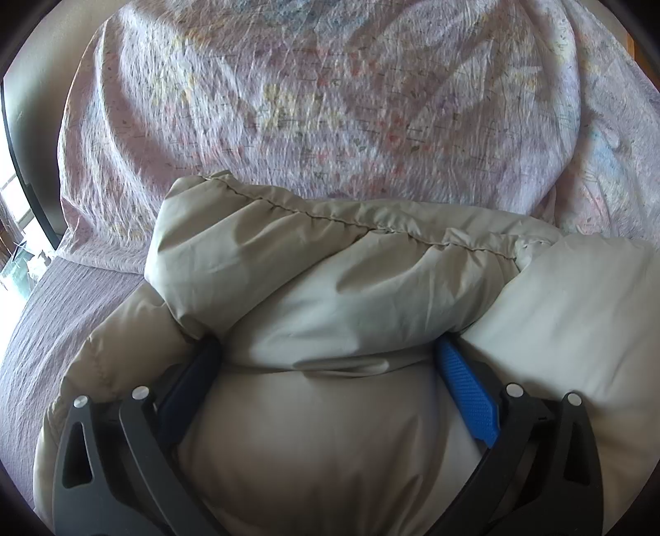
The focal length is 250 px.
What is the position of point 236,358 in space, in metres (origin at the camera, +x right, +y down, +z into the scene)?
(-0.043, 0.041, 0.106)

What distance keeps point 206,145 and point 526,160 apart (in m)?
0.22

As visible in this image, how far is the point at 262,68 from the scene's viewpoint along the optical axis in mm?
103

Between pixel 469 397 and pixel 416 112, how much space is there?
0.458 feet

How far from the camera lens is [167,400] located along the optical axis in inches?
2.40

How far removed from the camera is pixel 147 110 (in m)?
0.12

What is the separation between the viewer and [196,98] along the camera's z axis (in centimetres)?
11.7

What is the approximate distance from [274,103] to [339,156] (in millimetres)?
48

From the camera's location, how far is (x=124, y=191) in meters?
0.16

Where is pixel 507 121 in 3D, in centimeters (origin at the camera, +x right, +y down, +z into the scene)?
(11.9, -10.0, 11.6)

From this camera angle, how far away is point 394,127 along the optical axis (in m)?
0.12

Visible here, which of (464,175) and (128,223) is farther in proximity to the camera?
(128,223)

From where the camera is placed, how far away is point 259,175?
0.14 m

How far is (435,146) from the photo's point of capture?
0.12m

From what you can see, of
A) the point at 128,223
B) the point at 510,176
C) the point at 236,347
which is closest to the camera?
the point at 236,347

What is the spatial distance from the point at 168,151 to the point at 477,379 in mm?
222

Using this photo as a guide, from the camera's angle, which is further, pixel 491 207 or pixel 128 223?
pixel 128 223
